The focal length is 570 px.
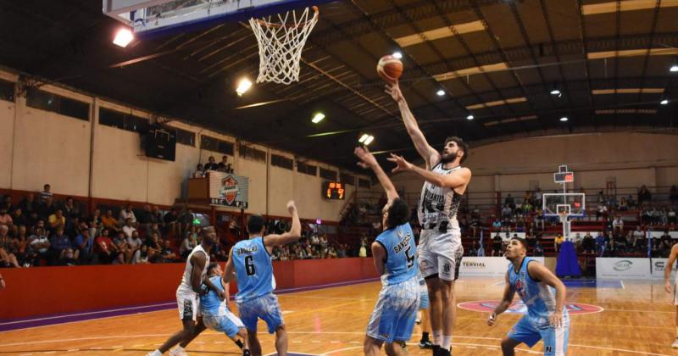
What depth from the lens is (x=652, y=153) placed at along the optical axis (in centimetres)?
3378

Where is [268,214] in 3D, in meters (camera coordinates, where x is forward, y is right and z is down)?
(27.00, -3.34, 1.74)

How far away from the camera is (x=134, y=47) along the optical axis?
16031 mm

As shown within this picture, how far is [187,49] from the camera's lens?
56.5 ft

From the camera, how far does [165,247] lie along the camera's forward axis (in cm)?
1725

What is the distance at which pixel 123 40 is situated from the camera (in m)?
13.7

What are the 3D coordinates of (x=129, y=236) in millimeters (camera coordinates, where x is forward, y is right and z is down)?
(16844, -6174, 1709)

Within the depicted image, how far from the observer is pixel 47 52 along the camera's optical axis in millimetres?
15695

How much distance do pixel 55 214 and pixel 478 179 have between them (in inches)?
1098

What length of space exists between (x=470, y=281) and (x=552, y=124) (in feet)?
50.5

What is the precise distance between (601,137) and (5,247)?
32.4m

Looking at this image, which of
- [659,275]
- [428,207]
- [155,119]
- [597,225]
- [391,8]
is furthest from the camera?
[597,225]

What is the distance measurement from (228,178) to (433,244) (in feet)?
58.8

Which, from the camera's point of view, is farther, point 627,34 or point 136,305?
point 627,34

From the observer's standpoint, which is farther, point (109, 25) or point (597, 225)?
point (597, 225)

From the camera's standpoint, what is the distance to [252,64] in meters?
19.2

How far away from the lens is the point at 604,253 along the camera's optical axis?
26703 mm

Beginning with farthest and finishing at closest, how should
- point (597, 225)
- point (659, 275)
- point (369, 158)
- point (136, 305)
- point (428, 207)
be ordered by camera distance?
1. point (597, 225)
2. point (659, 275)
3. point (136, 305)
4. point (428, 207)
5. point (369, 158)

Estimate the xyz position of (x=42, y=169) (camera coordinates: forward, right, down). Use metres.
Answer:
(16.77, -8.68, -0.24)

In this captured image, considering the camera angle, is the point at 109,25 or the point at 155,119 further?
the point at 155,119

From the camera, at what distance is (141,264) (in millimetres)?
15242

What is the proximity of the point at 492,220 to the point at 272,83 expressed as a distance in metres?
17.8

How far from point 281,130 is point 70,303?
13.9m
